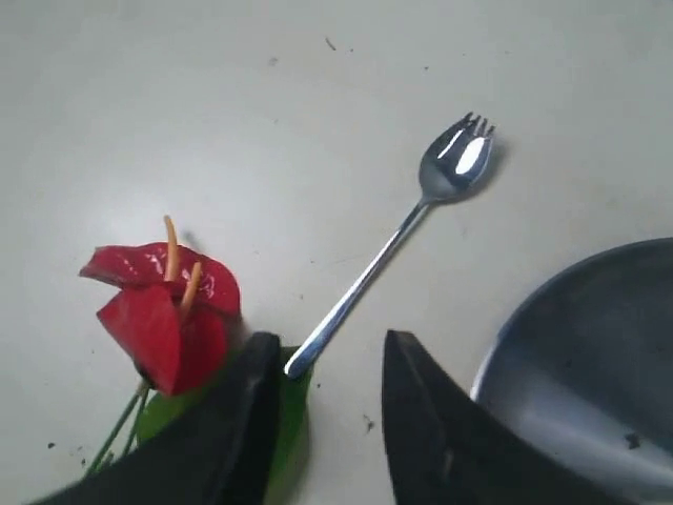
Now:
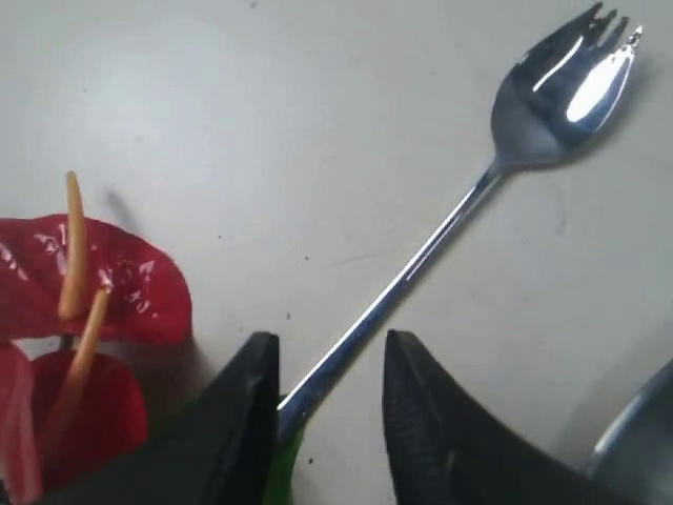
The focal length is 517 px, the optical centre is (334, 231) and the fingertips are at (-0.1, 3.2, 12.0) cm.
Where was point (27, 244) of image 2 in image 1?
[139, 257]
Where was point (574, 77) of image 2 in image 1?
[460, 149]
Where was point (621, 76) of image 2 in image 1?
[487, 149]
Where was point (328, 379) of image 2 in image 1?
[328, 333]
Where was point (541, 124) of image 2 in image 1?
[443, 176]
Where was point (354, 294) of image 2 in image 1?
[342, 280]
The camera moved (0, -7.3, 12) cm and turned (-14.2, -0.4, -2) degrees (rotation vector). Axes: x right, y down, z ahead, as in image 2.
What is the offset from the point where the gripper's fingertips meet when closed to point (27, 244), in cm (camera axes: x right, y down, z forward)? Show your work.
In image 1: (139, 257)
Lens distortion: small
With the camera's turn undone = (139, 257) rotated by (14.2, 0.4, 2) degrees = (141, 121)
Shift in y = 121 − 244 = -123 px
Pixels from centre = 121 − 231 = -110 px
Depth = (focal length × move down − pixels from centre × move ahead) / shift = (517 × (-7.3) − (-110) × 12) / (-123) = (-3774.1 − (-1320)) / (-123) = -2454.1 / (-123) = 20.0 cm
Right of the camera = (x − centre x) × depth / focal length = (27 − 334) × 20.0 / 517 = -11.9 cm
Down from the camera = (y − centre y) × depth / focal length = (244 − 231) × 20.0 / 517 = 0.5 cm
From the fingertips = (right, down, depth) − fingertips = (-11.9, 0.5, 20.0) − (-0.1, 3.2, 12.0) = (-11.8, -2.7, 8.0) cm
Would closing now pinch that exact spot? no
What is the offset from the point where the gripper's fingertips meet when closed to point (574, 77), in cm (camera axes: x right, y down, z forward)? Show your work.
In image 1: (460, 149)
Lens distortion: small
With the camera's turn undone = (460, 149) rotated by (14.2, 0.4, 2) degrees = (479, 14)
Shift in x = 479 − 574 = -95 px
Pixels from centre = 479 − 334 = 145 px
Depth = (focal length × move right − pixels from centre × move ahead) / shift = (517 × 0 − 145 × 12) / (-95) = (0 − 1740) / (-95) = -1740 / (-95) = 18.3 cm
Right of the camera = (x − centre x) × depth / focal length = (574 − 334) × 18.3 / 517 = 8.5 cm
Down from the camera = (y − centre y) × depth / focal length = (77 − 231) × 18.3 / 517 = -5.5 cm
From the fingertips = (right, down, depth) − fingertips = (8.5, -5.5, 18.3) − (-0.1, 3.2, 12.0) = (8.6, -8.7, 6.3) cm
Would closing now pinch that exact spot? no
